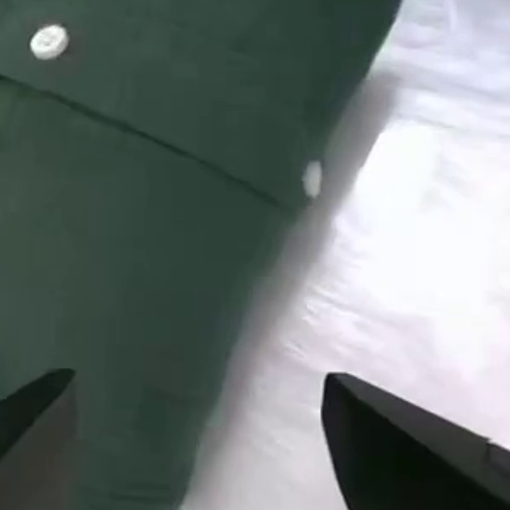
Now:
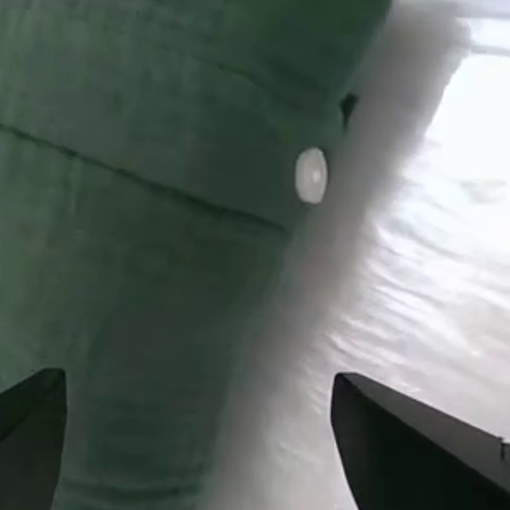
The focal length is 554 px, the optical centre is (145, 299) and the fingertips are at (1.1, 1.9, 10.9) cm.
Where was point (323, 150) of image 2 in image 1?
[321, 163]
